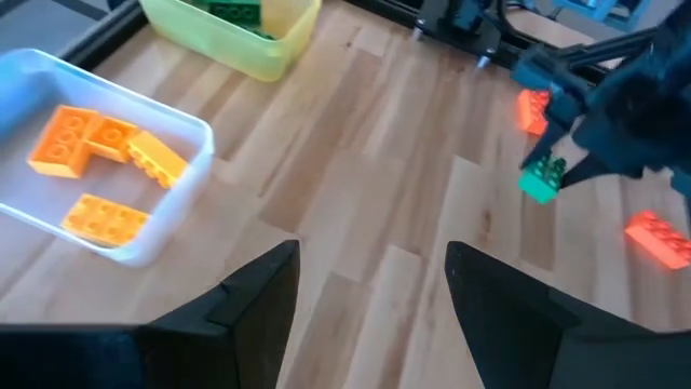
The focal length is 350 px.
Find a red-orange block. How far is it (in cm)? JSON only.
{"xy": [533, 98], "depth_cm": 46.4}
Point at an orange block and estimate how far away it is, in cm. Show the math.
Position in the image: (651, 231)
Edges: (650, 253), (672, 227)
Apparent size = √((672 - 650)² + (253 - 227)²) = 34 px
Physical size ≈ 3.9 cm
Depth = focal length × physical size / apparent size = 350 × 3.9 / 34 = 40.1 cm
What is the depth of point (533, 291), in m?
0.07
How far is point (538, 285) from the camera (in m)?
0.08
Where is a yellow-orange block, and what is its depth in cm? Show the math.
Position in the image: (109, 136)
Edges: (104, 157), (116, 120)
Apparent size = √((116 - 104)² + (157 - 120)²) = 39 px
Physical size ≈ 3.6 cm
Depth = focal length × physical size / apparent size = 350 × 3.6 / 39 = 32.3 cm
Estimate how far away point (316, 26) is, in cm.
47.9
